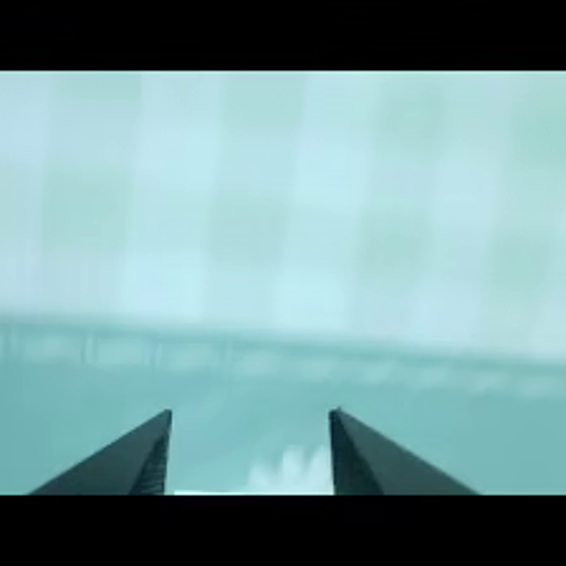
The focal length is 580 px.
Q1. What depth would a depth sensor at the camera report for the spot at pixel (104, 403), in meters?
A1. 0.305m

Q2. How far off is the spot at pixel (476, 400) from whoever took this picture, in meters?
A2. 0.351m

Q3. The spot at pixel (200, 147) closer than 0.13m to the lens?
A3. no

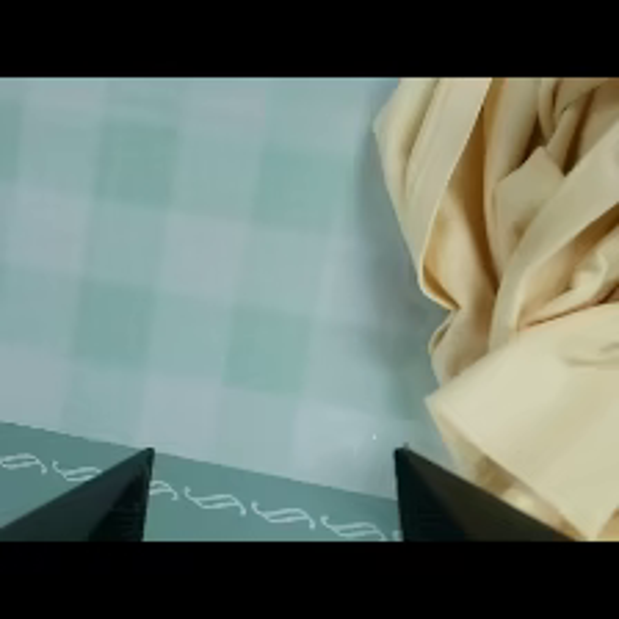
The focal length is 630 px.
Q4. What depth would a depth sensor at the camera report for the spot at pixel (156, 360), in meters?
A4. 0.314m

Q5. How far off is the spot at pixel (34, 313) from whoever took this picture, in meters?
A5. 0.319m

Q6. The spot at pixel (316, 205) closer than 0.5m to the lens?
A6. yes

